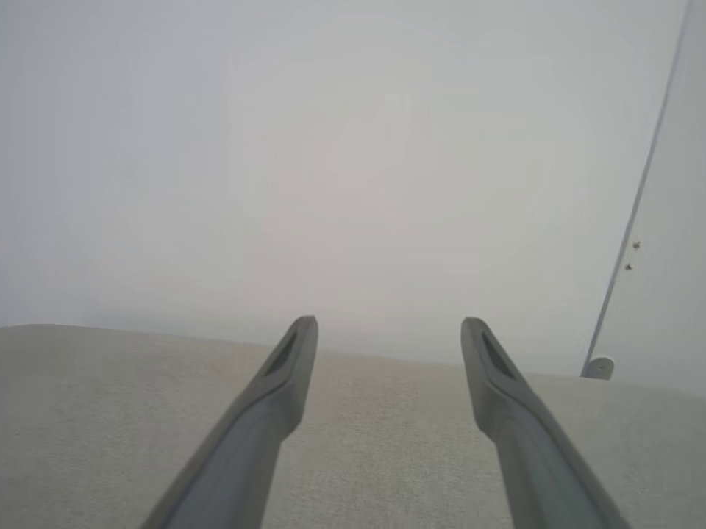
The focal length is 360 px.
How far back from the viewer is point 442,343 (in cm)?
61.1

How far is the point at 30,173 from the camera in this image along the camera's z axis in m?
0.65

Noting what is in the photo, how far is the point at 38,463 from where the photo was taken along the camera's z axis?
0.32 metres

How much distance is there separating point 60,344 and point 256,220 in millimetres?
312

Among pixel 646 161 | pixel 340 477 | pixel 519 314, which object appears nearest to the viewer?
pixel 340 477

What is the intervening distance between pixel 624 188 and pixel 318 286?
47.0 centimetres

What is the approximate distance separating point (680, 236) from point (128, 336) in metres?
0.81

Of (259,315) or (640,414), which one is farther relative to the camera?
(259,315)

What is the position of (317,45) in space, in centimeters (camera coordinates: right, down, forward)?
(-4.5, -28.5, 47.6)

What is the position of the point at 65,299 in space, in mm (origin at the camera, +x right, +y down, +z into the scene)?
(-552, 68, 741)

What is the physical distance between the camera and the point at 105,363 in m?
0.47

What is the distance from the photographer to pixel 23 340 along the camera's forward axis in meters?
0.54

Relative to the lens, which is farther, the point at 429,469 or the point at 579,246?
the point at 579,246

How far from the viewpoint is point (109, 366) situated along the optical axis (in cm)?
46.1

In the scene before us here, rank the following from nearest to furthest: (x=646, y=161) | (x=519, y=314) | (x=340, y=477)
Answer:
(x=340, y=477) → (x=646, y=161) → (x=519, y=314)

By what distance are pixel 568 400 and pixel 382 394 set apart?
0.21 m

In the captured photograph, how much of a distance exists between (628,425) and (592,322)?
0.23m

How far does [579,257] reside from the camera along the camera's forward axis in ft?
1.67

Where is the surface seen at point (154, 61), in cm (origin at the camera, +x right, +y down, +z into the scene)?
(-27.7, -28.6, 52.9)

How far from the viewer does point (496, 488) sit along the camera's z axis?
283 mm

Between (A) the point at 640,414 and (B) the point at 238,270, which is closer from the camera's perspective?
(A) the point at 640,414

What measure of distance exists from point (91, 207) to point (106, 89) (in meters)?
0.20

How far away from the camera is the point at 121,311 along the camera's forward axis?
0.72 m
